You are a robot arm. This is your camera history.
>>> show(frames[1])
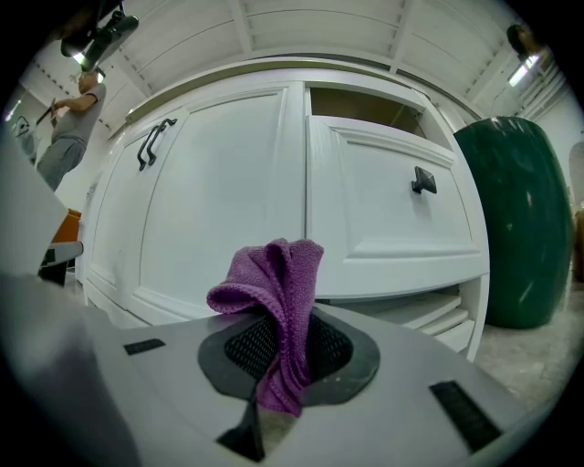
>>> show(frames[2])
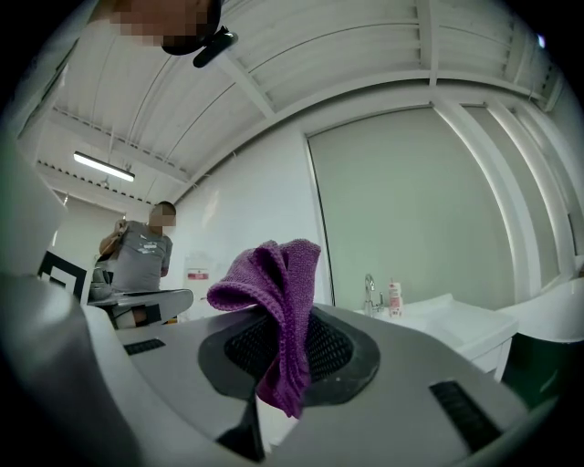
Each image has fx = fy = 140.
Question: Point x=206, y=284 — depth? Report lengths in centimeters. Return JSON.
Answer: {"result_cm": 115.1}

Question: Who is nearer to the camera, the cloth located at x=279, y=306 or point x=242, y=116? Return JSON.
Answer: {"result": "cloth located at x=279, y=306"}

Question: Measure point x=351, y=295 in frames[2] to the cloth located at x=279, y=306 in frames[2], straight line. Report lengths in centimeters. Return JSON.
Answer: {"result_cm": 98.8}

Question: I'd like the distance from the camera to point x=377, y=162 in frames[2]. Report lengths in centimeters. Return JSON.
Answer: {"result_cm": 100.4}

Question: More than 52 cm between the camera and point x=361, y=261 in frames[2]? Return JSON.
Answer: {"result": true}

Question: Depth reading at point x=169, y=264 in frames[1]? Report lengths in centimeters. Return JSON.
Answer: {"result_cm": 14.0}

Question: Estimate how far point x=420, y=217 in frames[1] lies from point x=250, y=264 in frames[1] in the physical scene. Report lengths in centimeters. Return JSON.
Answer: {"result_cm": 18.2}

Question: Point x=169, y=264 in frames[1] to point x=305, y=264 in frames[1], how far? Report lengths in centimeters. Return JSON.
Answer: {"result_cm": 17.7}

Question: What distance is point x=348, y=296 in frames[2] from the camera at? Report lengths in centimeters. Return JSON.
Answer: {"result_cm": 89.4}

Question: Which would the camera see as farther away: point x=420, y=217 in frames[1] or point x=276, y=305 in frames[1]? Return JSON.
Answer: {"result": "point x=420, y=217 in frames[1]"}

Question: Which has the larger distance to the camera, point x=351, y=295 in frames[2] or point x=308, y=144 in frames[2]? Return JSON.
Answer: {"result": "point x=308, y=144 in frames[2]"}

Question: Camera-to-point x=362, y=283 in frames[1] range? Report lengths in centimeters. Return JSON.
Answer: {"result_cm": 10.7}

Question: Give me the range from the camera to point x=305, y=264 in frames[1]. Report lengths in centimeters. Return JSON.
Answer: {"result_cm": 8.8}

